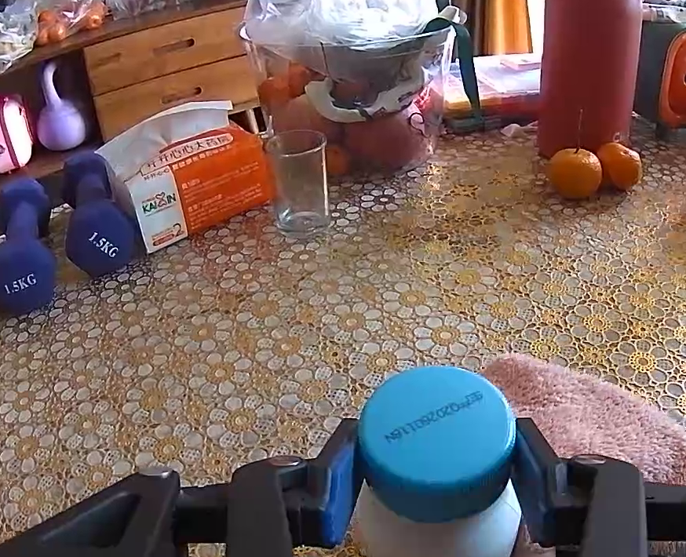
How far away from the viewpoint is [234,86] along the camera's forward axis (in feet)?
5.326

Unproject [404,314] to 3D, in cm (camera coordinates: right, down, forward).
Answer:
(4.3, 2.6, 41.1)

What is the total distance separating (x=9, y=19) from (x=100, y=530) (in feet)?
5.278

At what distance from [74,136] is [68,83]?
0.157 meters

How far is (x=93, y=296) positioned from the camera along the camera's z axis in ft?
1.516

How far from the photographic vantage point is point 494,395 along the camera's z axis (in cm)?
13.5

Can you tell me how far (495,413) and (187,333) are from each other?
1.052 feet

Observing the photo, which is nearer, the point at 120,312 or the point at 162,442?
the point at 162,442

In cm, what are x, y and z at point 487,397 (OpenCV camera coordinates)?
(3.4, 2.8, 13.5)

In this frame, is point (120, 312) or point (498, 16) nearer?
point (120, 312)

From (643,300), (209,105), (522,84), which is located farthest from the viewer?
(522,84)

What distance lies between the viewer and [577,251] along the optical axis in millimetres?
450

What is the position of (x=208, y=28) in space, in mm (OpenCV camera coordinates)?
(-392, -687, 1504)

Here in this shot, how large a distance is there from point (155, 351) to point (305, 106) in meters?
0.288

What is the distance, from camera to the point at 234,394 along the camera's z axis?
14.38 inches

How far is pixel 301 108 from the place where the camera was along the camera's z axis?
565 millimetres

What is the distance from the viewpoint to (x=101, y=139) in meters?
1.573

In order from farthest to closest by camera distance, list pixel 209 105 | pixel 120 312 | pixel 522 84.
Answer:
pixel 522 84 > pixel 209 105 > pixel 120 312

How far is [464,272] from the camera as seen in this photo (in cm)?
44.3

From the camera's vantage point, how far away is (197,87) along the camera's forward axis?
1.578m

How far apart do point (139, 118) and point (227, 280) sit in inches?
50.35

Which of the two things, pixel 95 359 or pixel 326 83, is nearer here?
pixel 95 359

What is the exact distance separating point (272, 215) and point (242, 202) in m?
0.030
